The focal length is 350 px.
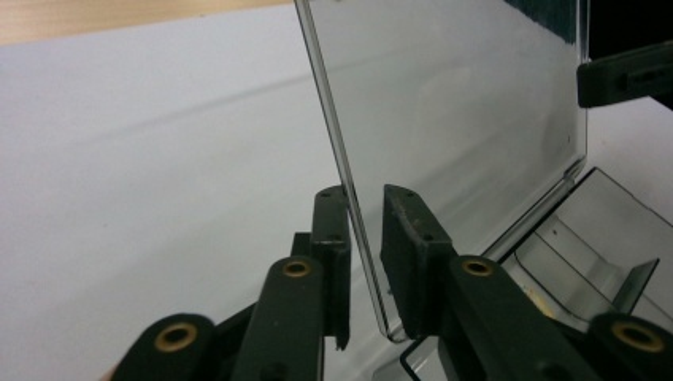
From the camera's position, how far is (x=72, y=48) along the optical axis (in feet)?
0.749

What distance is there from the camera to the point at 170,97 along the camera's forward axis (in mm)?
223

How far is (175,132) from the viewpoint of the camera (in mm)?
207

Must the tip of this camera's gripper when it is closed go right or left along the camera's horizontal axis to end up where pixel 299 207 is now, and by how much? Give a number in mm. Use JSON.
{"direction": "left", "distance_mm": 31}

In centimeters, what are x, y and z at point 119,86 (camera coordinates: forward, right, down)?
(21.8, -13.8, -6.7)

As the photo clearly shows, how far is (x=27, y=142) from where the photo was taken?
0.180 m

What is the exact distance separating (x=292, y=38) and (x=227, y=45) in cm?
5.7

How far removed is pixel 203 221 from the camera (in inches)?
6.98

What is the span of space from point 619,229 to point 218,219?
0.903 feet

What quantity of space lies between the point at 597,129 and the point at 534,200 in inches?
8.78

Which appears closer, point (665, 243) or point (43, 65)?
point (43, 65)

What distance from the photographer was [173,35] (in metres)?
0.261

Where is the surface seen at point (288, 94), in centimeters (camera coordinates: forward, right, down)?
(25.1, -3.5, -7.0)

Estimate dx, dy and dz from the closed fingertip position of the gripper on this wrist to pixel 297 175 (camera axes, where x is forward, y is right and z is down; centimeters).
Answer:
(9.5, -3.3, -1.7)

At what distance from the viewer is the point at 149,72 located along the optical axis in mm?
231

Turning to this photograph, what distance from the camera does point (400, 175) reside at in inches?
4.36

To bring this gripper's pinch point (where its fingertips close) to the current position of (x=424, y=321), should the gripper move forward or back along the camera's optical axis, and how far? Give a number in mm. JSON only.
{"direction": "back", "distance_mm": 45}

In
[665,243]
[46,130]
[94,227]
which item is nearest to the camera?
[94,227]

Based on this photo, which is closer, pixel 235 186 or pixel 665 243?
pixel 235 186

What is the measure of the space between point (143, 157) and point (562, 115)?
0.784 ft

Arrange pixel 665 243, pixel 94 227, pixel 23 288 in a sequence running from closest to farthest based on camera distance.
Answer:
pixel 23 288 < pixel 94 227 < pixel 665 243

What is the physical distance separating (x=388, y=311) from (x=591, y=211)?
0.225 m

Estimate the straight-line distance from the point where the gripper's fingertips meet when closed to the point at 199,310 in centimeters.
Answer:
9.2

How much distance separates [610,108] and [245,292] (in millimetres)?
409

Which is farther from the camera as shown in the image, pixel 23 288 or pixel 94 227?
pixel 94 227

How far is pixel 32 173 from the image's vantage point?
0.171 meters

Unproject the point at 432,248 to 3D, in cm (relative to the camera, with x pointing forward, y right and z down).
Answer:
(6.9, 1.9, 1.1)
